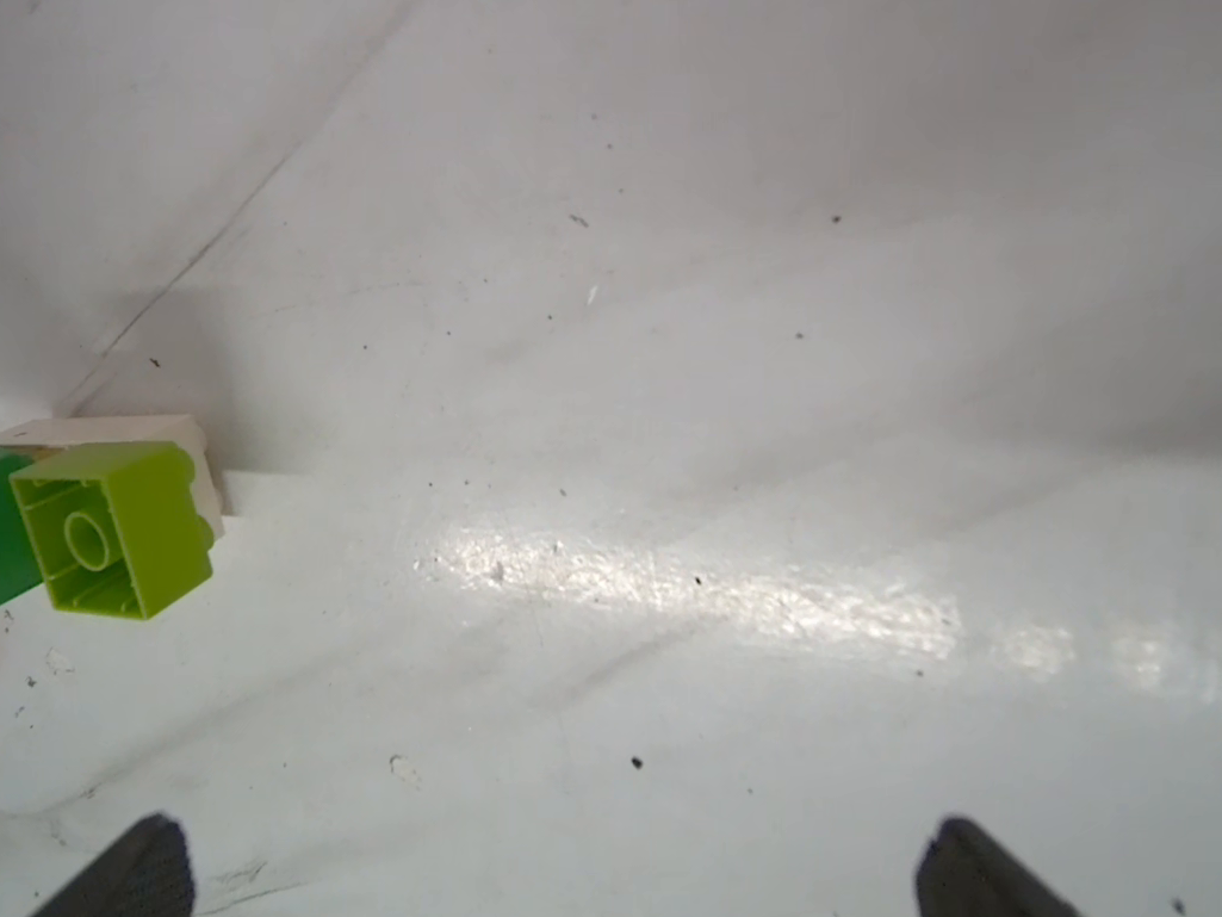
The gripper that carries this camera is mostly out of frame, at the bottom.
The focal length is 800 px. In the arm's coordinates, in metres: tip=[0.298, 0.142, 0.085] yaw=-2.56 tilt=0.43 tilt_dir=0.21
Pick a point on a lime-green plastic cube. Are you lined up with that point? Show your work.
Lime-green plastic cube: at (118, 538)
Going straight down, the gripper lands at: (703, 578)
Offset right in the image ≈ -0.113 m
Offset up in the image ≈ 0.003 m
Image right, in the arm's axes = (cos(yaw), sin(yaw)) = (cos(-2.56), sin(-2.56)) = (-0.836, -0.549)
Image up, in the arm's axes = (-sin(yaw), cos(yaw)) = (0.549, -0.836)
Move = offset right × image right + offset up × image up = -0.113 × (-0.836, -0.549) + 0.003 × (0.549, -0.836) = (0.096, 0.060) m
Target = tip + move = (0.298, 0.142) + (0.096, 0.060) = (0.394, 0.202) m
Distance to move = √(0.096² + 0.060²) = 0.113 m
Lined up (within 0.02 m)? 0.113 ≥ 0.02, so no
